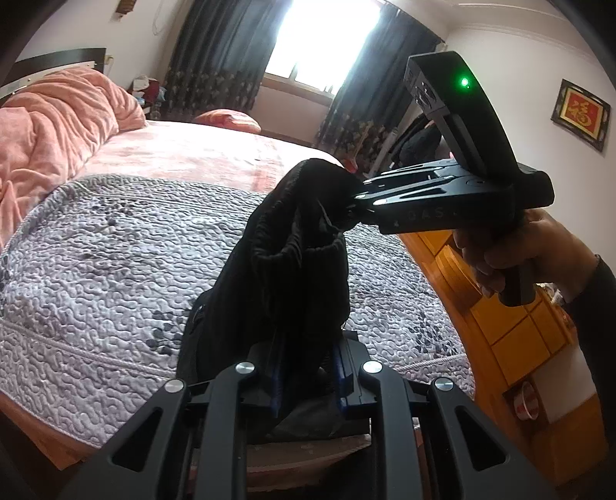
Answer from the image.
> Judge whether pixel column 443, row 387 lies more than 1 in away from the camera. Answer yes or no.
Yes
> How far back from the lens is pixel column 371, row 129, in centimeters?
293.6 cm
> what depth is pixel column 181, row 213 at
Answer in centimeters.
56.3 cm
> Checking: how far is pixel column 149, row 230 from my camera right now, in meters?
0.472 m
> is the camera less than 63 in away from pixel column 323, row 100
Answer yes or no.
No
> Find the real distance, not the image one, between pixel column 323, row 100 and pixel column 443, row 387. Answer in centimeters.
337.5 cm
